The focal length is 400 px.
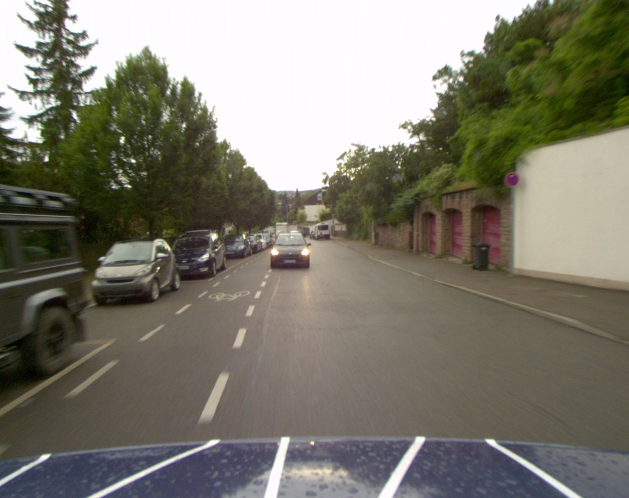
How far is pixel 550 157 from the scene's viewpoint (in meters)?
10.8

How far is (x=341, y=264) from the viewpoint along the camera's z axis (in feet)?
64.0

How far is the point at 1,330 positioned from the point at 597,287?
35.8 ft

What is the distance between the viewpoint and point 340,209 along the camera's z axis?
53.8 m

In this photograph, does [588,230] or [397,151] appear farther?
[397,151]

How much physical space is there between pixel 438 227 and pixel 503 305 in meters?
11.2

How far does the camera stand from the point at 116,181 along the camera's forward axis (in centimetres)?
1546

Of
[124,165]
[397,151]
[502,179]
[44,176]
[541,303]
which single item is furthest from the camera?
[397,151]

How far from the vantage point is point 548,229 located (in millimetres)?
10982

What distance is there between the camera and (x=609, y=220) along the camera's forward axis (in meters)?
9.00

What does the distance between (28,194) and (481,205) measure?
17.3 meters

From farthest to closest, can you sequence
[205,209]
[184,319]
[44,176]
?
[205,209] → [44,176] → [184,319]

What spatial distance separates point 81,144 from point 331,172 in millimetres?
47716

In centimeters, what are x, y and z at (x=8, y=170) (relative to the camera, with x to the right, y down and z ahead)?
(-1159, -297, 1422)

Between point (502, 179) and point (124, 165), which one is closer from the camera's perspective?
point (502, 179)

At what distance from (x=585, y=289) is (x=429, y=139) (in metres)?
19.7

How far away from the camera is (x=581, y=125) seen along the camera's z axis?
1153 cm

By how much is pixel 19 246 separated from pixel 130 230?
64.7ft

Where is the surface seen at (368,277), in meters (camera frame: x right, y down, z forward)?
(1.85, 1.00, 14.44)

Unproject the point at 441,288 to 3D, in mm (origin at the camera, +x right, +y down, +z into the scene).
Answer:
(3545, 1088, 11642)

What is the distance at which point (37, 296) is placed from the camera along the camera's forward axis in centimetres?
442

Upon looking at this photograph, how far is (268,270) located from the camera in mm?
17137

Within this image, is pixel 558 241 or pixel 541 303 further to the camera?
pixel 558 241
